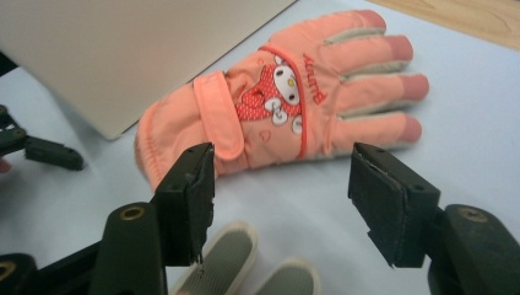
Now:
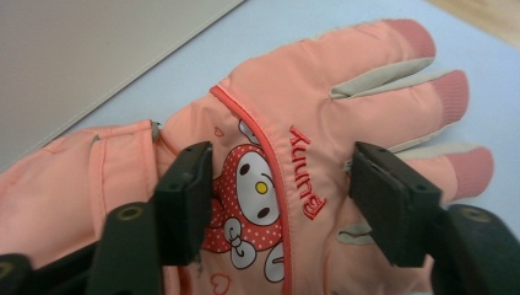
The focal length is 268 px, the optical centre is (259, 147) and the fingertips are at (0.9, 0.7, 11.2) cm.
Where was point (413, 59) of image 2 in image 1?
[370, 27]
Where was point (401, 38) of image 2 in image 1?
[362, 17]
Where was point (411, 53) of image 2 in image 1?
[368, 24]
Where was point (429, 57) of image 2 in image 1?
[380, 26]
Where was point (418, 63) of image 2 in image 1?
[374, 29]
